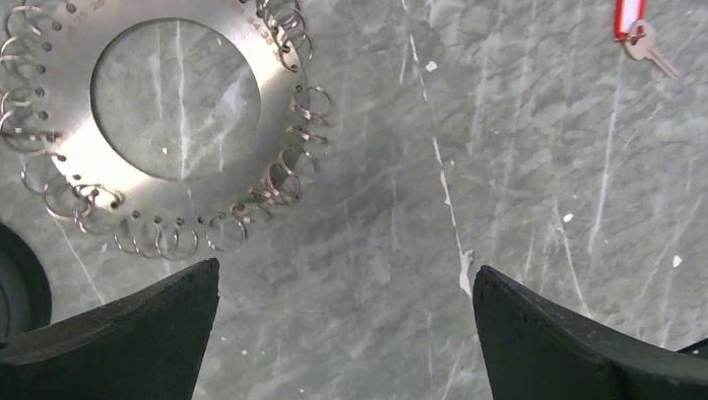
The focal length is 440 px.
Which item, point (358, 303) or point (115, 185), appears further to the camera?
point (358, 303)

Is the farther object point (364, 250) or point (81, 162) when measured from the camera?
point (364, 250)

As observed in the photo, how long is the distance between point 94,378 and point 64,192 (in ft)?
0.63

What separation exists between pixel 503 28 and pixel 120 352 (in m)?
0.28

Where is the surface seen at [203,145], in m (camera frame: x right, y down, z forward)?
(-0.084, -0.030, 0.250)

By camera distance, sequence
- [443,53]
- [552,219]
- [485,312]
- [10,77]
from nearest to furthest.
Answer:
[485,312] → [10,77] → [443,53] → [552,219]

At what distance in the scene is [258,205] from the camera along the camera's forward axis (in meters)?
0.26

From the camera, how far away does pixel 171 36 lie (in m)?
0.24

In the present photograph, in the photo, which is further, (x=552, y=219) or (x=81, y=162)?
(x=552, y=219)

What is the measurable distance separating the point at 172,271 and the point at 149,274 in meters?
0.01

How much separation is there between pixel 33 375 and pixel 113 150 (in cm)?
19.6

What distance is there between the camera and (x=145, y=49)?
0.786 feet

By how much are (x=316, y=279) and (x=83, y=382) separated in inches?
7.61

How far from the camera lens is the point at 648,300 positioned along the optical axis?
12.79 inches

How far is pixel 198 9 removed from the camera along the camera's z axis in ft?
0.79

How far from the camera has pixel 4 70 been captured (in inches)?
8.88

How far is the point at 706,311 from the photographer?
1.110 feet

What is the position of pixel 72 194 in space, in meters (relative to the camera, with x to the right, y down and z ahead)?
(-0.151, -0.003, 0.236)

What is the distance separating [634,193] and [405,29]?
20.4 centimetres

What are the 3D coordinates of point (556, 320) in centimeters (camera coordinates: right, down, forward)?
(4.4, 2.6, 9.3)

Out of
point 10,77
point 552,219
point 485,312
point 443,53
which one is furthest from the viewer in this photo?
point 552,219

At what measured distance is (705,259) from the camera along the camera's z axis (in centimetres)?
33.4

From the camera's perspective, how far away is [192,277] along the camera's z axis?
0.13 meters
